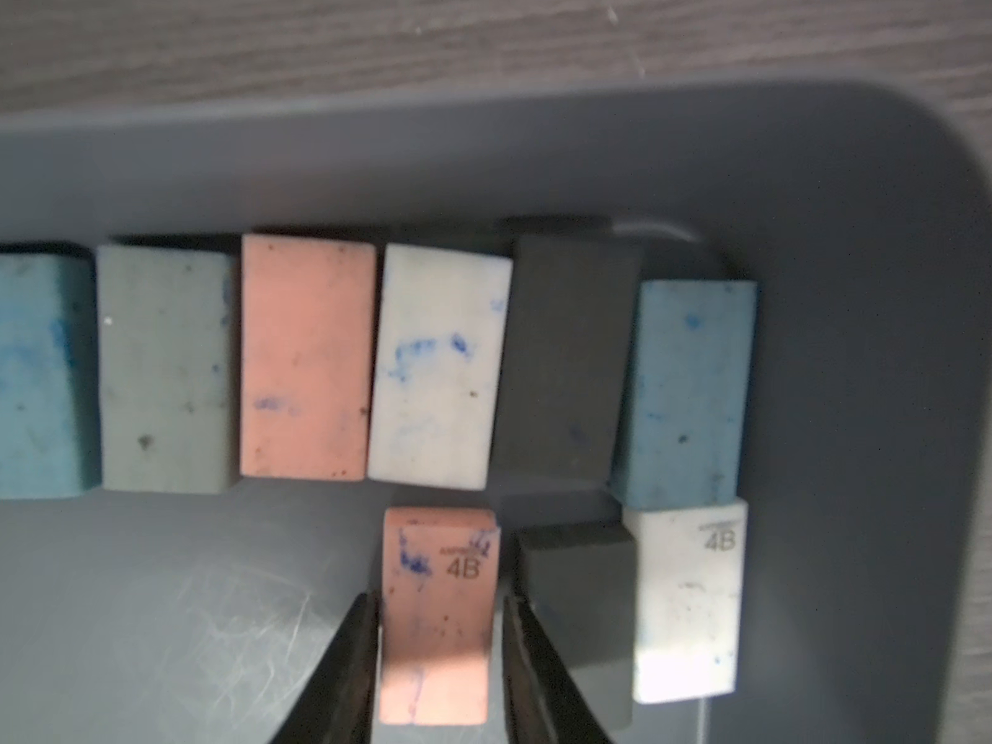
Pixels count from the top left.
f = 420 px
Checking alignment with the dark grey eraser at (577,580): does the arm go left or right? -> Going by the photo, right.
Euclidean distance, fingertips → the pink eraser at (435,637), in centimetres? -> Around 1.2 centimetres to the pink eraser at (435,637).
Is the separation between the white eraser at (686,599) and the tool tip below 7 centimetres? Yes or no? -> yes
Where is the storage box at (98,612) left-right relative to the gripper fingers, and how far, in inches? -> About 3.2 inches left, I think.
